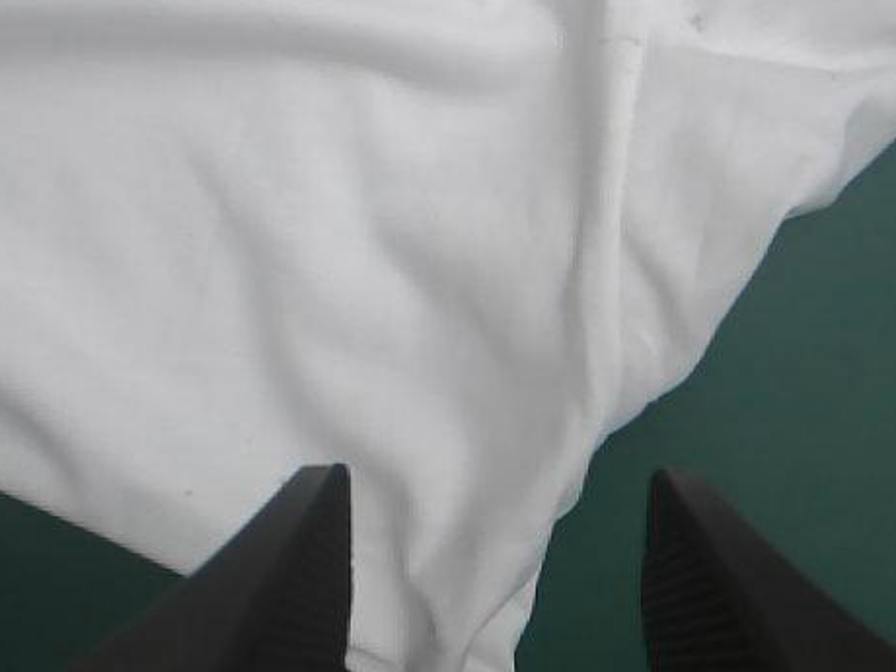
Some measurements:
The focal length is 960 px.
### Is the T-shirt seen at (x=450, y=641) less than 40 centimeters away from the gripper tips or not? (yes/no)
yes

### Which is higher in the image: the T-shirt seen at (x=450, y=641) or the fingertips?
the fingertips

